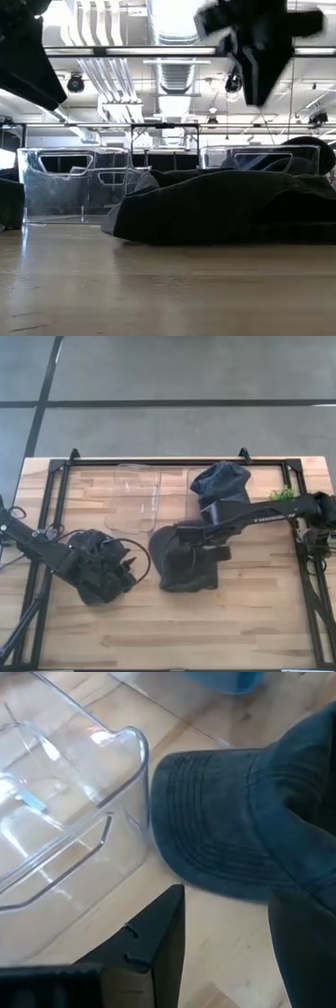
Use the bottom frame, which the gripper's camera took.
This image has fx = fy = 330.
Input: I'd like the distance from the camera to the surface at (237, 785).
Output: 25.1 centimetres or so.
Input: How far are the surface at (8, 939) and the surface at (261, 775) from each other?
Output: About 22.2 centimetres, straight-line.
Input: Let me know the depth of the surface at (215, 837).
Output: Approximately 24.5 centimetres.
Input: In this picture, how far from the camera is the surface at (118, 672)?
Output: 40.3 centimetres.
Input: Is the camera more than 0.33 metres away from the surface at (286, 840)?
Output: no
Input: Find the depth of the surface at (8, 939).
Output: I'd say 25.1 centimetres.
